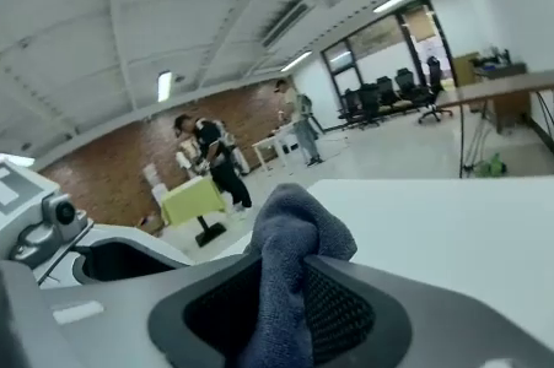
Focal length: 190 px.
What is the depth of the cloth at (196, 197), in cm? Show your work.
Physical span ≈ 65.1 cm
Opposite edges: (161, 209), (218, 191)
Span in the image = √((218 - 161)² + (209 - 191)²) = 60 px
Distance = focal length × physical span / span in the image = 190 × 65.1 / 60 = 206.1 cm
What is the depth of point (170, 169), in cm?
402.6
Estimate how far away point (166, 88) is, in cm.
304.7
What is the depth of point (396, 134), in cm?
302.5
